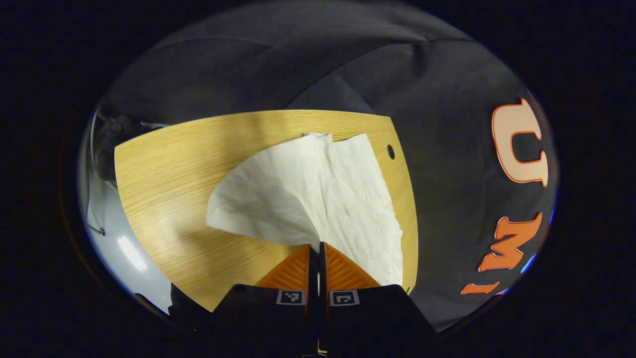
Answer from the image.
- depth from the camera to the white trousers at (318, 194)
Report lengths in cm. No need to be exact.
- About 26 cm
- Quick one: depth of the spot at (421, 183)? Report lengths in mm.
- About 548 mm
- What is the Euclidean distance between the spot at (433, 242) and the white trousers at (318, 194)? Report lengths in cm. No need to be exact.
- About 69 cm
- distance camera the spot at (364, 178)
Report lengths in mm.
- About 352 mm
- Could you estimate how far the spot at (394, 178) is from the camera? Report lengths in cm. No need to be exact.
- About 47 cm
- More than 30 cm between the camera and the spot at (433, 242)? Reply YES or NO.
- YES
